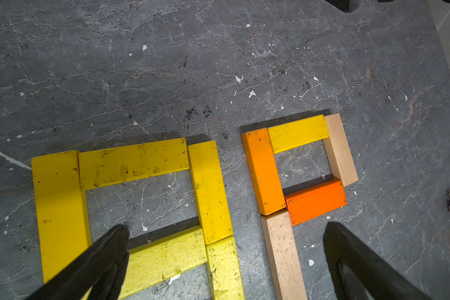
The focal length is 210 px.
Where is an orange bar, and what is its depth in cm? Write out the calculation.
Position in the image: (319, 199)
Endpoints: (311, 187), (320, 214)
Span in pixels = √((320 - 311)² + (214 - 187)²) = 28 px
Real span ≈ 3.2 cm
Depth = focal length · real span / span in pixels = 210 · 3.2 / 28 = 24.0 cm
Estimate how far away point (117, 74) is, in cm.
20.8
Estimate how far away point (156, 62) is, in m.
0.225
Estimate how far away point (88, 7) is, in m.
0.211
